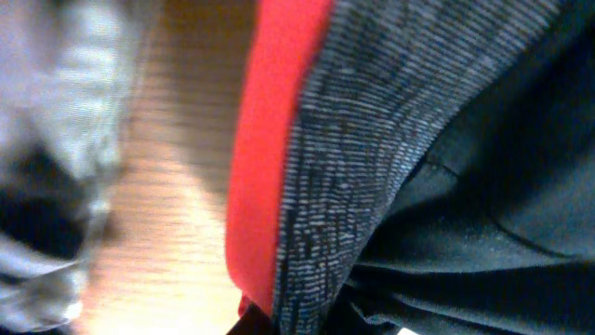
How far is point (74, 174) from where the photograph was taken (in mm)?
76

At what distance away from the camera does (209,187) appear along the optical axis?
8.9 centimetres

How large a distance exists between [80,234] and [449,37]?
0.331 ft

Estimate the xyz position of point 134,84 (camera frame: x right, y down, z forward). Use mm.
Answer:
(-41, -21, 74)

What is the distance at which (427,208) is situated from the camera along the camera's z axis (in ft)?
0.28

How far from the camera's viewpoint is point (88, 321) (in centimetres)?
13.0

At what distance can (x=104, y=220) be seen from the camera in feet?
0.32

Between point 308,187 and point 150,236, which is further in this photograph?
point 150,236

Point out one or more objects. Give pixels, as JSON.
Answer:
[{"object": "grey band", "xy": [344, 205]}]

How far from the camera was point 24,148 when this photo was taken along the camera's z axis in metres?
0.07

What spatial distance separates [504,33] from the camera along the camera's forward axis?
0.06m

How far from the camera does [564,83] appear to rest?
0.218 feet

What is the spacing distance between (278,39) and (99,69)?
4.0cm

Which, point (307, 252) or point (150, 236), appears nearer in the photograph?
point (307, 252)

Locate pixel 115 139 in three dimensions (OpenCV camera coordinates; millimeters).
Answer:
(-50, -8, 82)

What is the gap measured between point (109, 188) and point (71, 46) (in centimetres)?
4.5

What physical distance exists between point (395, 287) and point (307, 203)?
0.05 metres
